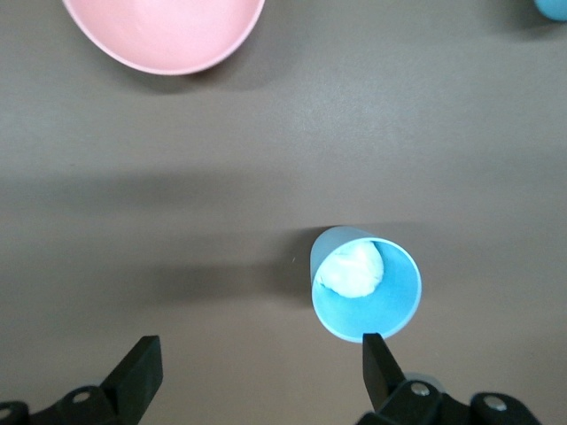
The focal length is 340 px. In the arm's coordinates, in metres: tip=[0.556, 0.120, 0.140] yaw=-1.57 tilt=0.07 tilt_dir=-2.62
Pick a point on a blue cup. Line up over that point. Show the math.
Blue cup: pixel (383, 312)
Where the gripper would land: (265, 251)
Offset right in the picture ≈ 0.090 m
Offset up in the picture ≈ -0.034 m
Picture right, in the arm's axes = (cos(yaw), sin(yaw)) = (cos(-1.57), sin(-1.57)) = (0.001, -1.000)
Picture up, in the arm's axes = (-sin(yaw), cos(yaw)) = (1.000, 0.001)
Move = offset right × picture right + offset up × picture up = 0.090 × (0.001, -1.000) + (-0.034) × (1.000, 0.001) = (-0.034, -0.090) m
Goal = tip + move = (0.556, 0.120) + (-0.034, -0.090) = (0.522, 0.030) m
Distance to move = √((-0.034)² + (-0.090)²) = 0.096 m
Lined up before the move (within 0.02 m)? 0.096 ≥ 0.02, so no
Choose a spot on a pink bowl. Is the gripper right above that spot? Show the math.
Pink bowl: pixel (166, 37)
Where the gripper would land: (265, 251)
Offset right in the picture ≈ -0.071 m
Offset up in the picture ≈ 0.173 m
Picture right, in the arm's axes = (cos(yaw), sin(yaw)) = (cos(-1.57), sin(-1.57)) = (0.001, -1.000)
Picture up, in the arm's axes = (-sin(yaw), cos(yaw)) = (1.000, 0.001)
Move = offset right × picture right + offset up × picture up = -0.071 × (0.001, -1.000) + 0.173 × (1.000, 0.001) = (0.173, 0.071) m
Goal = tip + move = (0.556, 0.120) + (0.173, 0.071) = (0.729, 0.191) m
Distance to move = √(0.173² + 0.071²) = 0.187 m
Lined up (within 0.02 m)? 0.187 ≥ 0.02, so no
